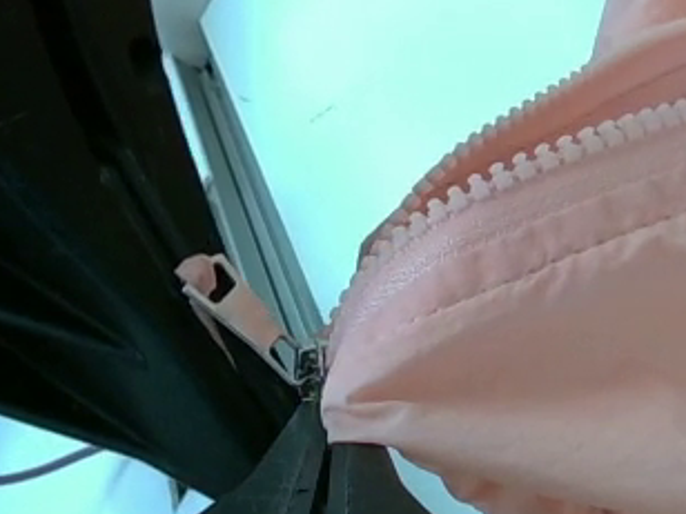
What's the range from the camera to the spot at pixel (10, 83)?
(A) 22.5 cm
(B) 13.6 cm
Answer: B
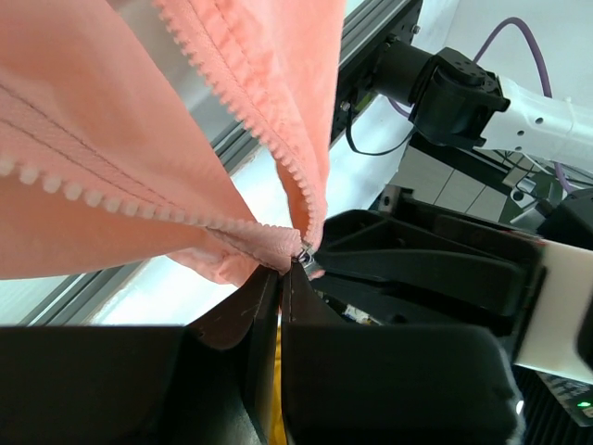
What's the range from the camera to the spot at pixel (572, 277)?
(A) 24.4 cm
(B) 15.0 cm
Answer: B
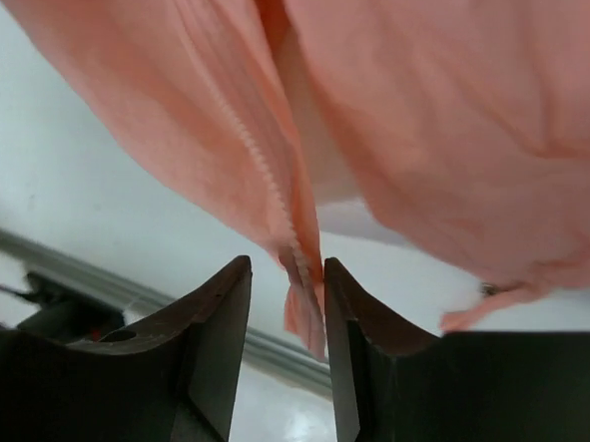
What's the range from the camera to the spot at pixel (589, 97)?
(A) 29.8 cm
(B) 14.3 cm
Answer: B
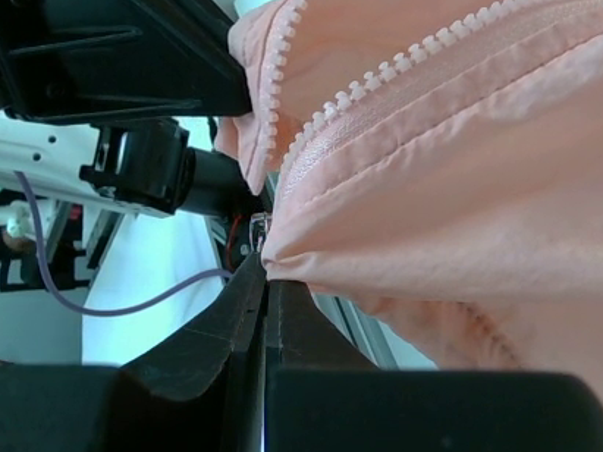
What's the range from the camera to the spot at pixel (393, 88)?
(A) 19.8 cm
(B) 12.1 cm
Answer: B
